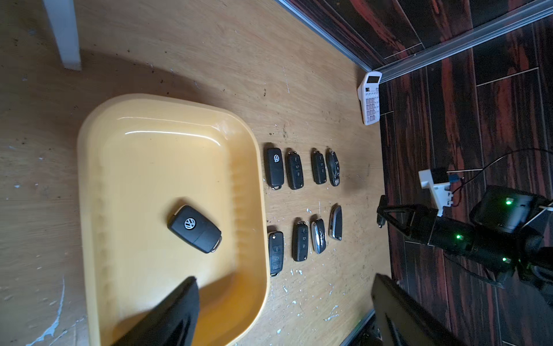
From the black key @ (317,159), the jaws are off to the left as seen in the photo.
If the black key @ (317,159) were picked up and set down at the car key @ (189,225), it would have traveled across the image to the left.
the on-screen vertical direction for getting the car key @ (189,225) to the black key @ (317,159) is up
Pushing the car key @ (189,225) to the black key @ (317,159) moves it, in depth from the camera, farther
